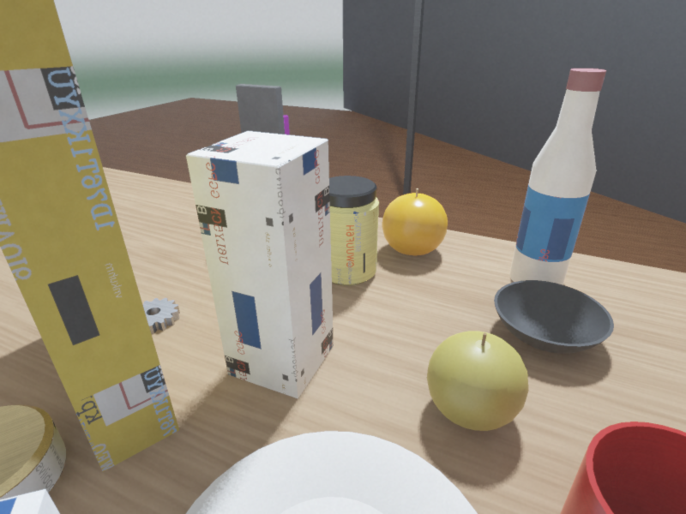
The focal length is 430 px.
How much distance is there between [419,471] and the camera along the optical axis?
0.927ft

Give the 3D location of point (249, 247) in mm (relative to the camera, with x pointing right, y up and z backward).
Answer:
(-65, 7, -298)

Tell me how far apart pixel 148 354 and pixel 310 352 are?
128mm

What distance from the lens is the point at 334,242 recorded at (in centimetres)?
47.3

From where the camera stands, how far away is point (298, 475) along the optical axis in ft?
0.94

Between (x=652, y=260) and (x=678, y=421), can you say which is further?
(x=652, y=260)

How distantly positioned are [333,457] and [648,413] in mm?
254

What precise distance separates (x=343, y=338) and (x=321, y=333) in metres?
0.05

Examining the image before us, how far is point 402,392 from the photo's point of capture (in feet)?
1.18

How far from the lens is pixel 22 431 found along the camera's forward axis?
0.29 m

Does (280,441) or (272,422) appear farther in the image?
(272,422)

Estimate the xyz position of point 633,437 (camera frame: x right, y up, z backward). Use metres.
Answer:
(0.162, -0.101, -0.239)

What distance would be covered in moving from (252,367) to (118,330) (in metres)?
0.12

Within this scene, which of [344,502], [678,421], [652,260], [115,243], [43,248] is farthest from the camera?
[652,260]

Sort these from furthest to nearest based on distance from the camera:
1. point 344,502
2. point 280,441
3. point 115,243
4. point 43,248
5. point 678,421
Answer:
point 678,421
point 280,441
point 344,502
point 115,243
point 43,248

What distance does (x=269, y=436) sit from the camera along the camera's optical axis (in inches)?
12.78

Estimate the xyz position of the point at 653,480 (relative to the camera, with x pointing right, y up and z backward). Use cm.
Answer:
(18.1, -13.0, -24.9)

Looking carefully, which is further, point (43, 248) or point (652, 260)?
point (652, 260)

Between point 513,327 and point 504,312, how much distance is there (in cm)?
4.6

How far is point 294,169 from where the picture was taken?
0.28m

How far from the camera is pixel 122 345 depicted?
0.895 ft

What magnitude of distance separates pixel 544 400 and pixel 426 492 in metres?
0.14

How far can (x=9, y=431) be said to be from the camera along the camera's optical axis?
289 millimetres
